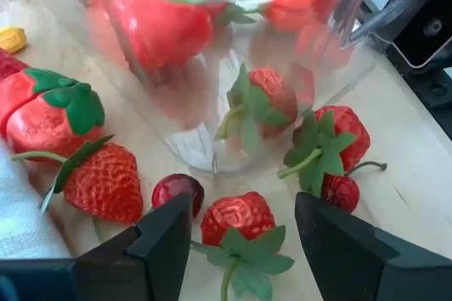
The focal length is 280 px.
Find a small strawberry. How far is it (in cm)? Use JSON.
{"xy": [237, 215], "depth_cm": 10.3}
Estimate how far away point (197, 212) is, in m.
0.12
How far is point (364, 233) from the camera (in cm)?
7.1
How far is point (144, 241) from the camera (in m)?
0.07
